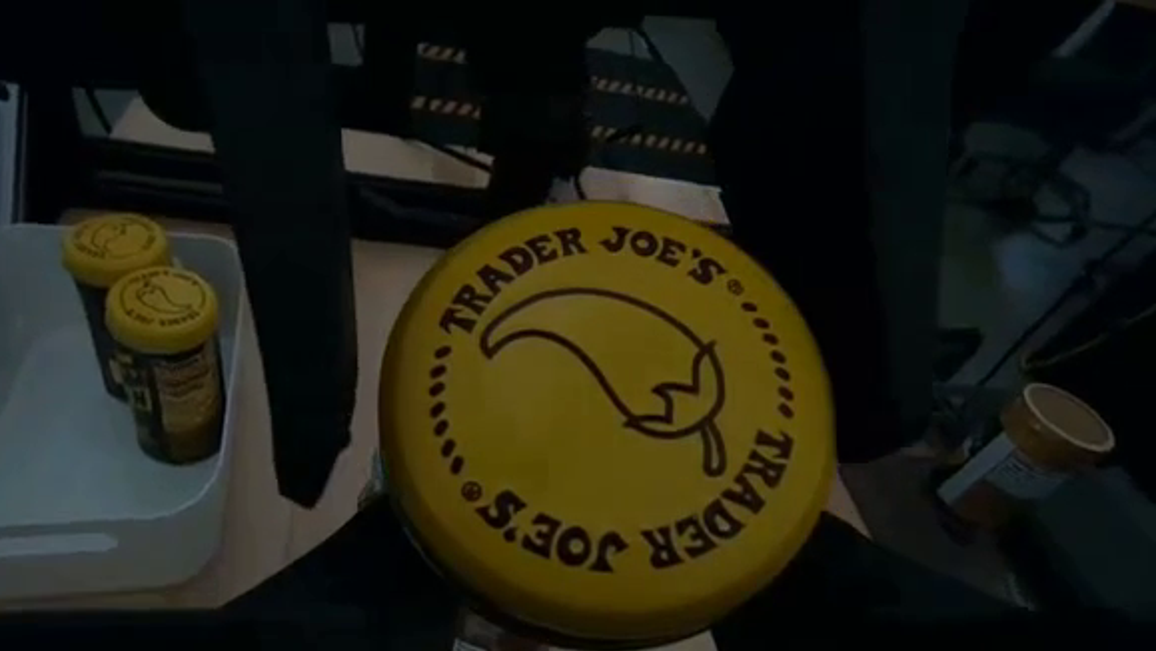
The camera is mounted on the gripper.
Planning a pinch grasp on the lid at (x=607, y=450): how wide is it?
1.9 inches

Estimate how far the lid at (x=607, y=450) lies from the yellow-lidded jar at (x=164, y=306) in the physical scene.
12.0 inches

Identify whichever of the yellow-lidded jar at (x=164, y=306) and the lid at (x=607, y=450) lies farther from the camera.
The yellow-lidded jar

